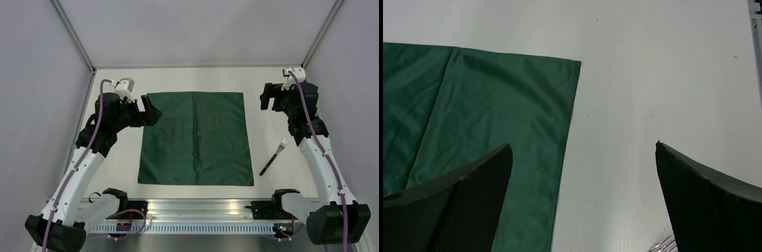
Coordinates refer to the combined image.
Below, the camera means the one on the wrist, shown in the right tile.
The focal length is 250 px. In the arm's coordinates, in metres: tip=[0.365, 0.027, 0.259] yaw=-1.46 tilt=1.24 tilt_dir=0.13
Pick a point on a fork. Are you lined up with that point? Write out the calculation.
Fork: pixel (662, 251)
Going straight down, the gripper lands at: (590, 182)
Offset right in the image ~ 0.100 m
Offset up in the image ~ -0.094 m
Image right, in the arm's axes = (cos(yaw), sin(yaw)) = (cos(-1.46), sin(-1.46)) = (0.111, -0.994)
Image up, in the arm's axes = (-sin(yaw), cos(yaw)) = (0.994, 0.111)
Move = offset right * image right + offset up * image up = 0.100 * (0.111, -0.994) + (-0.094) * (0.994, 0.111) = (-0.082, -0.110) m
Goal = tip + move = (0.365, 0.027) + (-0.082, -0.110) = (0.283, -0.083) m
Distance to move = sqrt((-0.082)**2 + (-0.110)**2) = 0.137 m
Lined up (within 0.02 m)? 0.137 >= 0.02, so no
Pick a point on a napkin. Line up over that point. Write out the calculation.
Napkin: pixel (479, 103)
Going straight down, the gripper lands at: (590, 182)
Offset right in the image ~ -0.192 m
Offset up in the image ~ 0.132 m
Image right, in the arm's axes = (cos(yaw), sin(yaw)) = (cos(-1.46), sin(-1.46)) = (0.111, -0.994)
Image up, in the arm's axes = (-sin(yaw), cos(yaw)) = (0.994, 0.111)
Move = offset right * image right + offset up * image up = -0.192 * (0.111, -0.994) + 0.132 * (0.994, 0.111) = (0.110, 0.205) m
Goal = tip + move = (0.365, 0.027) + (0.110, 0.205) = (0.475, 0.232) m
Distance to move = sqrt(0.110**2 + 0.205**2) = 0.233 m
Lined up to begin with (within 0.02 m)? 0.233 >= 0.02, so no
